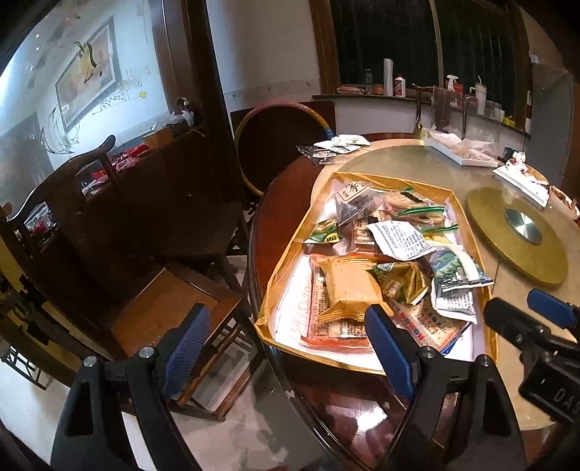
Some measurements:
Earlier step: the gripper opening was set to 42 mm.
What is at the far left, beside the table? A dark wooden chair
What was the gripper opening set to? 42 mm
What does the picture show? A robot's black grippers reach toward a round dining table holding a tray full of packets, with chairs around it and a mirror on the wall.
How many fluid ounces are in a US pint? 16 US fluid ounces
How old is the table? I can't tell its age from the photo.
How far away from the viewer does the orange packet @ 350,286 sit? 17.8 cm
